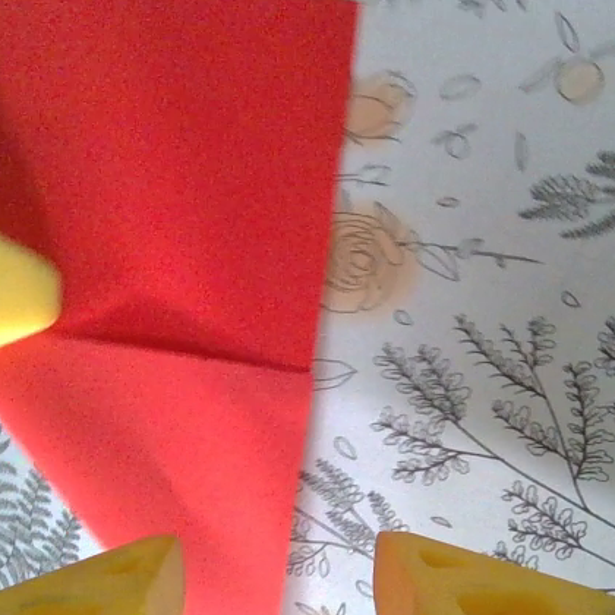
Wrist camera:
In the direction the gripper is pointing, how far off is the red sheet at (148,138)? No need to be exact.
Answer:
Approximately 10 centimeters.
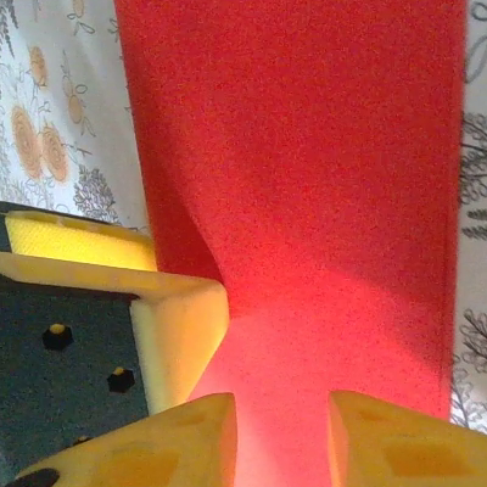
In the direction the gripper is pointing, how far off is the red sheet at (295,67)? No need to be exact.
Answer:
Approximately 4 centimeters.
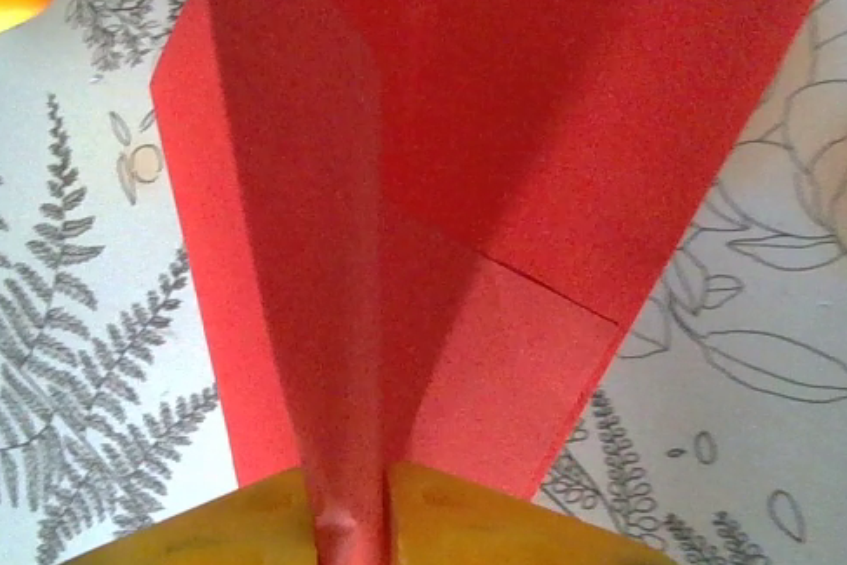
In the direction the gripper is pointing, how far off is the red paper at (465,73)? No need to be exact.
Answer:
Approximately 4 centimeters.
